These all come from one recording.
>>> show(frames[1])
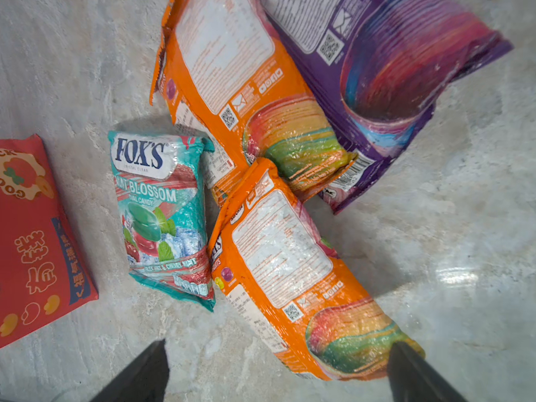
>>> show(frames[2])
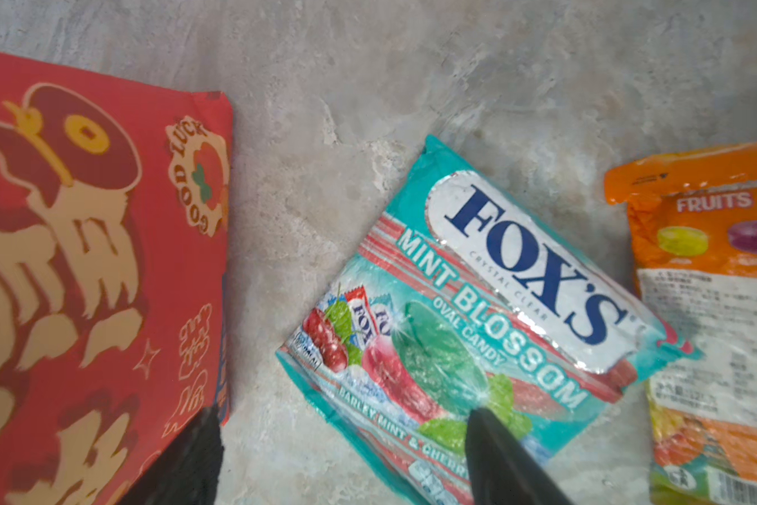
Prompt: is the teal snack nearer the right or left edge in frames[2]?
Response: right

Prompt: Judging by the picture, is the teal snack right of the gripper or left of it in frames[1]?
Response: left

